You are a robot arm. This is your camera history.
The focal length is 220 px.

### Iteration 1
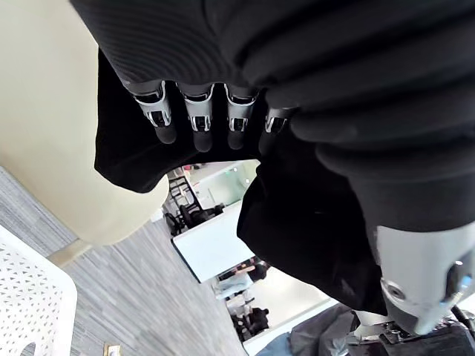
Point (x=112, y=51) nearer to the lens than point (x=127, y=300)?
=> Yes
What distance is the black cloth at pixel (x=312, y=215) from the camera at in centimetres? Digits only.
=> 13.6
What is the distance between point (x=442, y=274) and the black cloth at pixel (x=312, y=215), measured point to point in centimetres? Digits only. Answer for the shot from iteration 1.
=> 6.8
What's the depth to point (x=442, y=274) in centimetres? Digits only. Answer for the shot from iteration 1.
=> 7.4

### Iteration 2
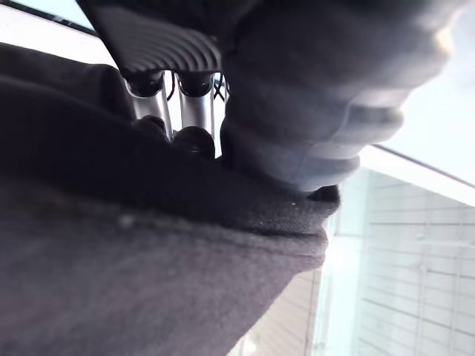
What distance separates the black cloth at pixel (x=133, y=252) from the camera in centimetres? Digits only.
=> 5.6
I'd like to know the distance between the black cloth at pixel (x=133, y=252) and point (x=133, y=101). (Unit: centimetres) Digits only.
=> 8.6
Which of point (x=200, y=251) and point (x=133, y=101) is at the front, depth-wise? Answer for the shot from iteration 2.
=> point (x=200, y=251)
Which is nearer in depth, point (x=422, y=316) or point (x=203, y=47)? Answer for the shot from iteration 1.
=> point (x=203, y=47)
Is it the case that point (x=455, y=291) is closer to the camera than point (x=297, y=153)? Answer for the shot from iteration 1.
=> Yes
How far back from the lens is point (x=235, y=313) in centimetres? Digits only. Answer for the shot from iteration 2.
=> 8.0
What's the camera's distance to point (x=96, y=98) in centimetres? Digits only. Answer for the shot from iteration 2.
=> 9.6
